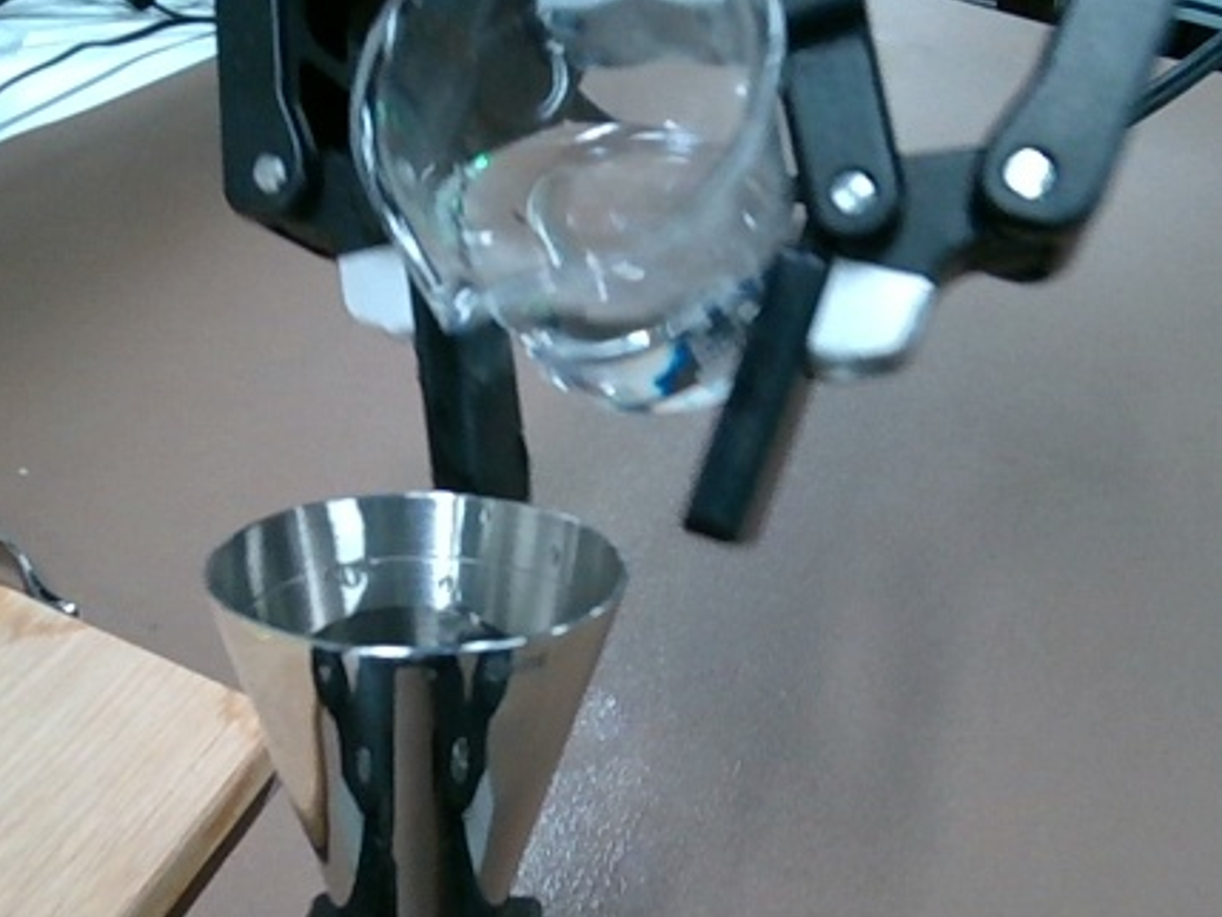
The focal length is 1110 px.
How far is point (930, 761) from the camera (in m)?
0.29
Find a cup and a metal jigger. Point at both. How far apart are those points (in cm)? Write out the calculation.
Cup: pixel (571, 146), depth ≈ 15.3 cm
Metal jigger: pixel (391, 662), depth ≈ 10.6 cm
Offset across the image ≈ 7.0 cm
Depth offset = 15.3 - 10.6 = 4.7 cm
Straight-line distance = √(offset across the image² + depth offset²) = √(7.0² + 4.7²) = 8.4 cm
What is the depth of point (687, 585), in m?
0.33
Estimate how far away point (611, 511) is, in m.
0.35
